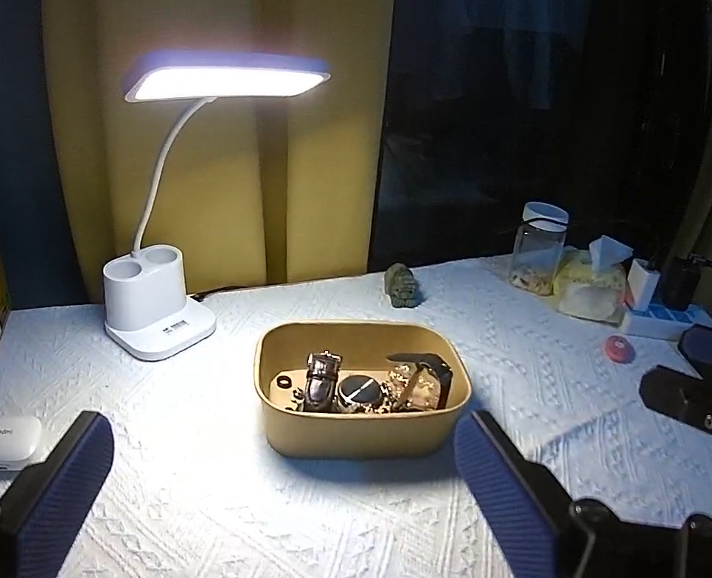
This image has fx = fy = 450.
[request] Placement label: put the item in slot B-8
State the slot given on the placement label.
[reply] B-8
[request] Tell me the distance from the viewpoint to the tan oblong tray seen at [354, 442]. (in inches) Round it.
[reply] Approx. 12in.
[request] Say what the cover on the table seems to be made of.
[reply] It seems to be made of textured fabric.
[request] I want to know how far the surface at [309, 20] is from the camera. (in inches) Round it.
[reply] Approx. 16in.
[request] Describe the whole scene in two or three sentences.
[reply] A lit white desk lamp and a tan bin holding several small items sit on a table with a white textured cloth. A jar, a tissue pack and a power strip with chargers are toward the right, with a yellow curtain and a dark window behind. Dark gripper fingers reach in from the lower edge.
[request] Please determine whether the white desk lamp seen at [160, 320] is closer to the camera than the white earbud case seen at [8, 442].
[reply] No.
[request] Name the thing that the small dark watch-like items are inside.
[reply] The tan bin
[request] How distant is the tan oblong tray seen at [354, 442] from the white earbud case seen at [8, 442], in inches? Round it.
[reply] Approx. 10in.
